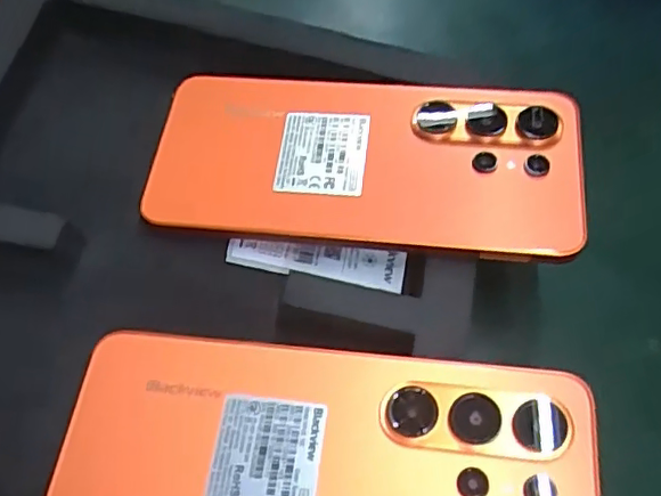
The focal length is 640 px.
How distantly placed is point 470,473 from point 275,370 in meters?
0.072

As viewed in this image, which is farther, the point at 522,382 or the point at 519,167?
the point at 519,167

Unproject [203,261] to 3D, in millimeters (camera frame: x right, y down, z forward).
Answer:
(-51, 5, 258)

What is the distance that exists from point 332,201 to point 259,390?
0.259ft

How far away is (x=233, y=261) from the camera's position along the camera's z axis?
0.855 feet

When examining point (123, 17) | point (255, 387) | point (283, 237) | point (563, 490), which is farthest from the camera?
point (123, 17)

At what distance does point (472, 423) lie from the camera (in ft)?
0.666

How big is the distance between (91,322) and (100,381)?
0.084 feet

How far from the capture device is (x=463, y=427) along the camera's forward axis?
0.203 m

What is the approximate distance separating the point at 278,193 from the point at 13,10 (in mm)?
441

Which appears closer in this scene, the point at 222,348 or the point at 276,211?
the point at 222,348

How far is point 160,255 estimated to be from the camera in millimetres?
256

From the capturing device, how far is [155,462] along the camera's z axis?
0.210 metres

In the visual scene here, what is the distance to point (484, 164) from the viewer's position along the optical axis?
25.1 cm

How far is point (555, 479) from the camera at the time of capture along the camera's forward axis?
0.630 feet

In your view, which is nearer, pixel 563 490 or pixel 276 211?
pixel 563 490

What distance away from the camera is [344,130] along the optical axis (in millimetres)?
263

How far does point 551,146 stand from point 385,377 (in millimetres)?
113

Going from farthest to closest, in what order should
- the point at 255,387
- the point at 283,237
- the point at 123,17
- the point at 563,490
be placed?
the point at 123,17 → the point at 283,237 → the point at 255,387 → the point at 563,490

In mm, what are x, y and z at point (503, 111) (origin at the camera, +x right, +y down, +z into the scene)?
(69, -55, 255)

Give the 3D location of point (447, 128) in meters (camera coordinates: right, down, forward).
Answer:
(0.047, -0.049, 0.259)

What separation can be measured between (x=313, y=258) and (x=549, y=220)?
0.094m

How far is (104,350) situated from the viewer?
0.227 meters
